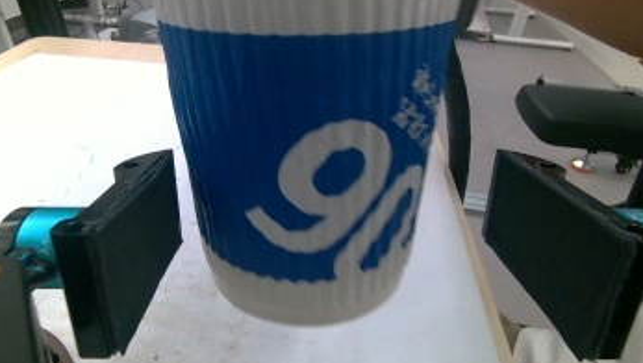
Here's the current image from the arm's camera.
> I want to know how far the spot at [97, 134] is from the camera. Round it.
14 in
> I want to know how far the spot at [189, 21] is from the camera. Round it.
3 in
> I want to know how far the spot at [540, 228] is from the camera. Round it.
4 in
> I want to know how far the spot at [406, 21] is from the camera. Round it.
3 in
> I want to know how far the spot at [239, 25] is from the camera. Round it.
3 in
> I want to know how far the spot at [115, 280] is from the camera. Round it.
3 in
